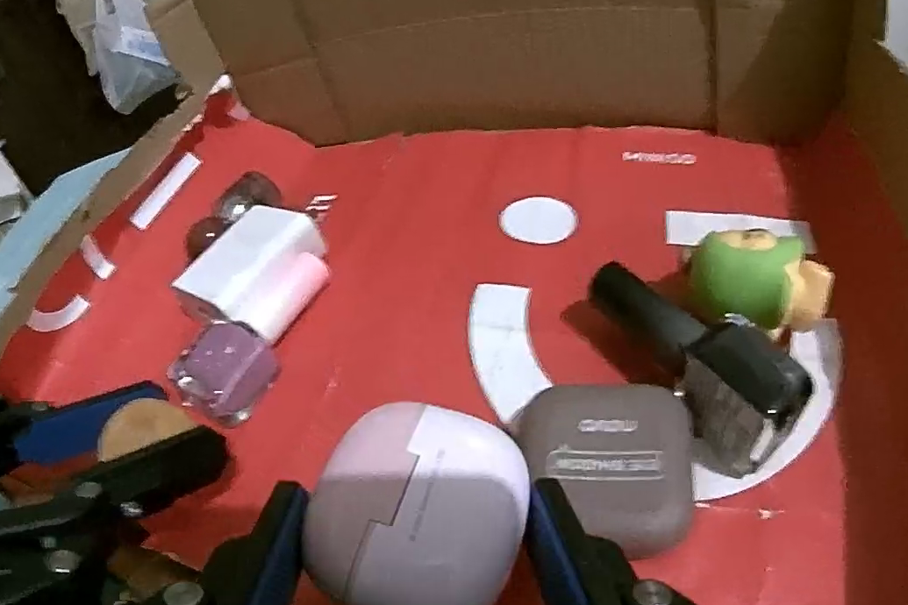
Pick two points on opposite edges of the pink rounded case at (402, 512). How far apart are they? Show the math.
Real span ≈ 4.5 cm
Edge pixels: (316, 482), (518, 553)
Span in the image = √((518 - 316)² + (553 - 482)²) = 214 px
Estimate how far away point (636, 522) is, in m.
0.120
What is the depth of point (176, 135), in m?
0.265
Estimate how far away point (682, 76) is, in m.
0.210
